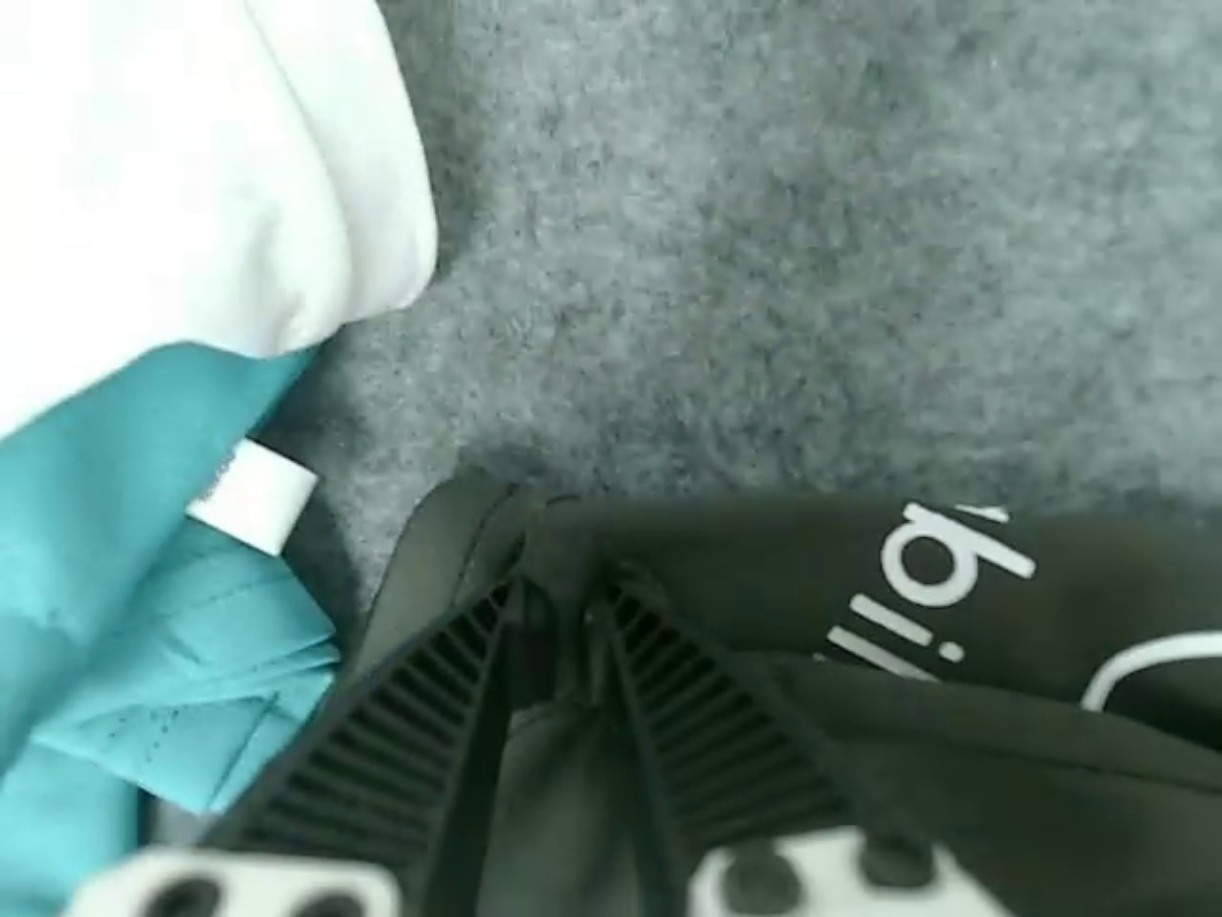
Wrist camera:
<question>Suppose the lens faces north horizontally: is the small white tag at [256, 495] more to the east or west of the image centre?</question>
<answer>West.</answer>
<question>If the image were rotated 180 degrees, which side would the small white tag at [256, 495] be on, left or right?</question>
<answer>Right.</answer>
<question>Suppose someone pokes the white cloth at [214, 180] so it slides left in the picture; does it go toward the centre or away from the centre of the frame?</question>
<answer>Away from the centre.</answer>
<question>If the white cloth at [214, 180] were dragged vertically to the bottom of the photo, would the bottom-right quarter contain it?</question>
<answer>No.</answer>
